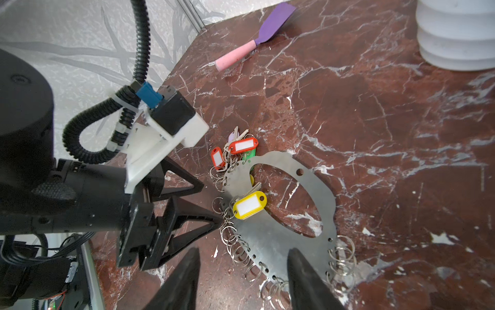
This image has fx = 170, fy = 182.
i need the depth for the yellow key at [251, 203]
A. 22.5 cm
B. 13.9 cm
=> A
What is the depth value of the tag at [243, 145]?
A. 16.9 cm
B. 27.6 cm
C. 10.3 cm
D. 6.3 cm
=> B
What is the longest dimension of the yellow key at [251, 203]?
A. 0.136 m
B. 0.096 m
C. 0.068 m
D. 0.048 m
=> D
